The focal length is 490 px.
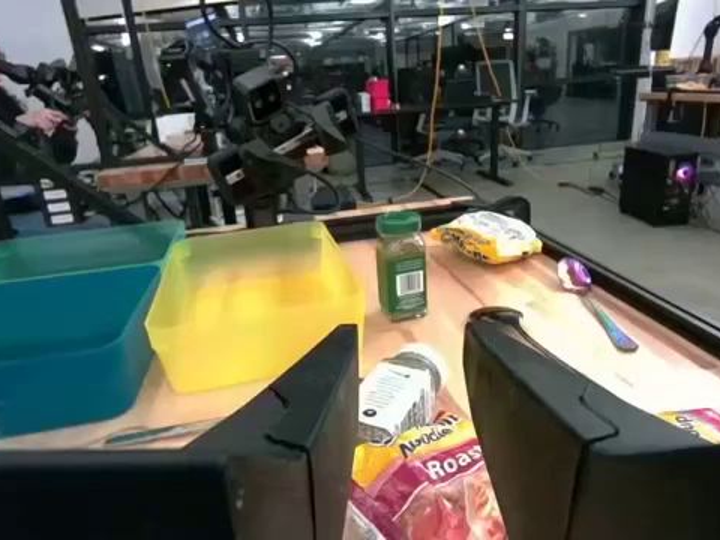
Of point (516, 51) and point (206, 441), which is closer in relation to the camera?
point (206, 441)

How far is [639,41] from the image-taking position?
4760 millimetres

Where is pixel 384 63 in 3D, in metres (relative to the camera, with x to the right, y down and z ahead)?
(0.227, -1.878, 4.437)

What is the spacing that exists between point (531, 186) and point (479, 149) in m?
0.72

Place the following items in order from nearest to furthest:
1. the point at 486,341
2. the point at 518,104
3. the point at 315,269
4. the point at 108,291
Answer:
the point at 486,341
the point at 108,291
the point at 315,269
the point at 518,104

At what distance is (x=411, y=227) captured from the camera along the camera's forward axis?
1.577 feet

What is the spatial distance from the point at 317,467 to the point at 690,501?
0.04 m

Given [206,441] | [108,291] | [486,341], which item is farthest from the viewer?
[108,291]

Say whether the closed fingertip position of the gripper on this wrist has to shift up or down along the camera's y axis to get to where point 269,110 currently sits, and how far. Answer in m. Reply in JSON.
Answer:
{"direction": "up", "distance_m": 0.199}

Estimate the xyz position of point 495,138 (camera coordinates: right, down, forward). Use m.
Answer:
(1.290, -1.247, 4.606)

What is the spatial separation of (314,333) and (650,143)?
358.3cm

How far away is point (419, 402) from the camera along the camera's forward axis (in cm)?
33.0

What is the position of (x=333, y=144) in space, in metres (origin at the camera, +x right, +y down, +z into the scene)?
(-0.029, -0.139, 0.545)

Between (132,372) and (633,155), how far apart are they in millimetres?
3674

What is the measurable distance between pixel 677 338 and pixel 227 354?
401mm

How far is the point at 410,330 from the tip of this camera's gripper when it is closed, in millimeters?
388

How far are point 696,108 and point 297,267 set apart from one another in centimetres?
370.3

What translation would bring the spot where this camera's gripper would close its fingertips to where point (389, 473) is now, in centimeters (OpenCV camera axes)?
(0.1, 8.5, 13.9)

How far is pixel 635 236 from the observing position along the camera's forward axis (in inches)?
122.75

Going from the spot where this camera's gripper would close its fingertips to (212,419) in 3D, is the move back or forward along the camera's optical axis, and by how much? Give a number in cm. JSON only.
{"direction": "forward", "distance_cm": 27.1}

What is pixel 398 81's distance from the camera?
435.2 centimetres

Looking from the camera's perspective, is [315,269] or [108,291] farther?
[315,269]

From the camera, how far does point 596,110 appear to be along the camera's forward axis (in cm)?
498.5

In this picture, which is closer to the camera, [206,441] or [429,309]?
[206,441]

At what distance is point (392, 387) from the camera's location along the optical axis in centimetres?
33.5

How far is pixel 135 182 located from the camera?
165.2cm

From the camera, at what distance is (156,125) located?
7.731 ft
